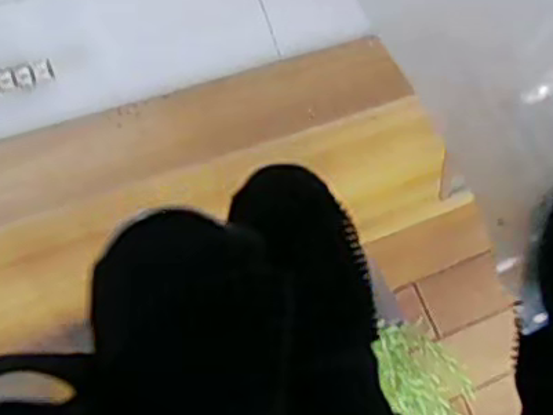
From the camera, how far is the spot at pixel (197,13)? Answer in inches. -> 13.5 inches
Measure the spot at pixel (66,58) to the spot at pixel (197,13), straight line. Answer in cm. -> 5.9 centimetres
